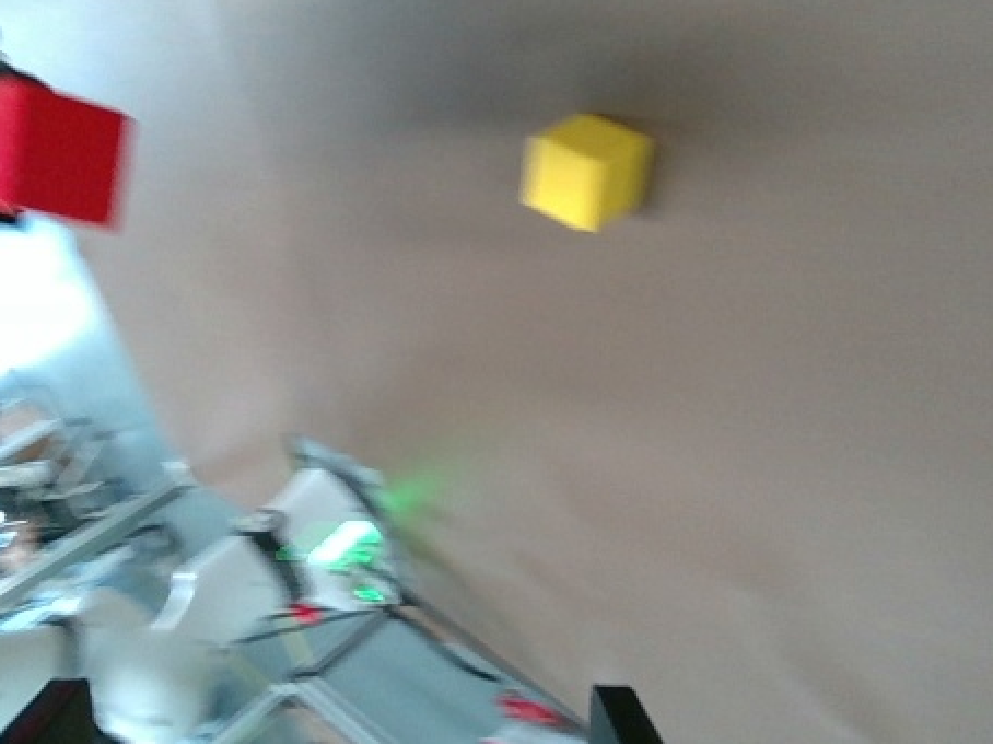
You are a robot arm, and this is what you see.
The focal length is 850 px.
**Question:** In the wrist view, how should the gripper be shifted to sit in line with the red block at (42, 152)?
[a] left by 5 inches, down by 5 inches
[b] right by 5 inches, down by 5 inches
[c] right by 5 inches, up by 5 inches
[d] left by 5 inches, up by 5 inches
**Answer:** [d] left by 5 inches, up by 5 inches

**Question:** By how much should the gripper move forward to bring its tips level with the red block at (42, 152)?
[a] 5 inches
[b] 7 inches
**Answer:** [b] 7 inches

